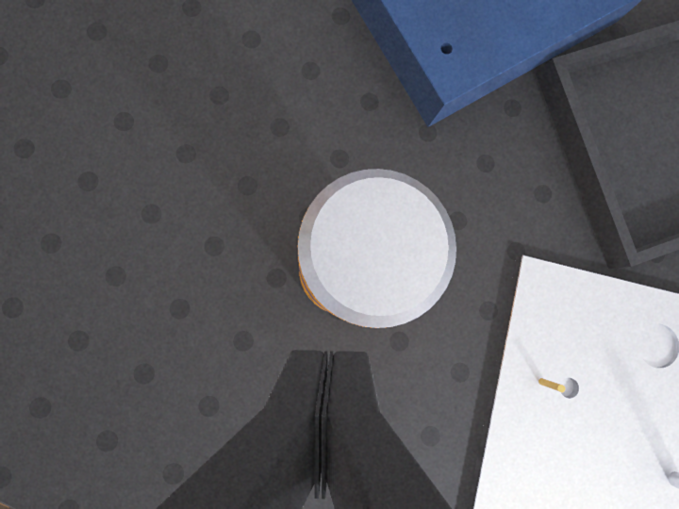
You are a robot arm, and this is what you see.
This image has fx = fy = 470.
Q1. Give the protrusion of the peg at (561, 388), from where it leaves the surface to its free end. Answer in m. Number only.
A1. 0.02

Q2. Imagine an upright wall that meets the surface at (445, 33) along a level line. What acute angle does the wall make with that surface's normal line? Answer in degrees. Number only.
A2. 0

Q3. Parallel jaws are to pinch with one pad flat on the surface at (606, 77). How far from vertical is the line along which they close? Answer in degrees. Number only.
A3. 0

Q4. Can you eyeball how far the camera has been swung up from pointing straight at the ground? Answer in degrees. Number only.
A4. 7

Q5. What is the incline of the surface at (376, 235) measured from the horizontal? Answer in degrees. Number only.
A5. 0

